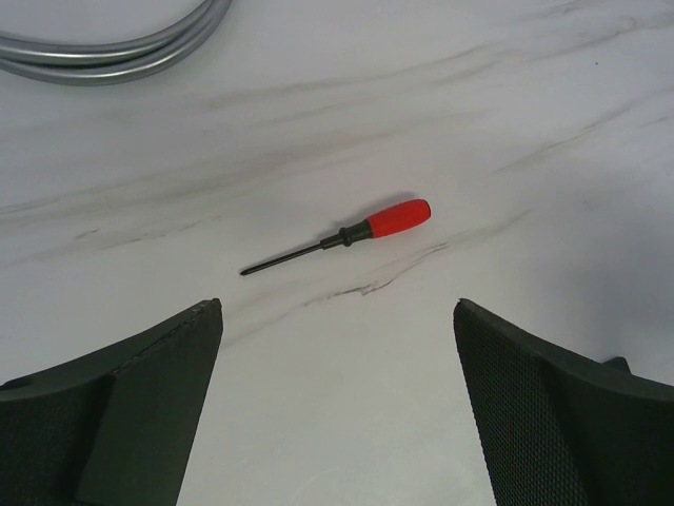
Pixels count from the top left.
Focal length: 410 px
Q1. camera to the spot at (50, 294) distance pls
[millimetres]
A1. 285 mm

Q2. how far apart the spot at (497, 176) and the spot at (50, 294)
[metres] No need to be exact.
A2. 0.39 m

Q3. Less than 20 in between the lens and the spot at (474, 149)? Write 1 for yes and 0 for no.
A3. 1

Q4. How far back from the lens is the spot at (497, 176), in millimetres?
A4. 405 mm

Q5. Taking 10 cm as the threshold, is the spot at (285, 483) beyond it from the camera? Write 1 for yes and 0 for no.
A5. 1

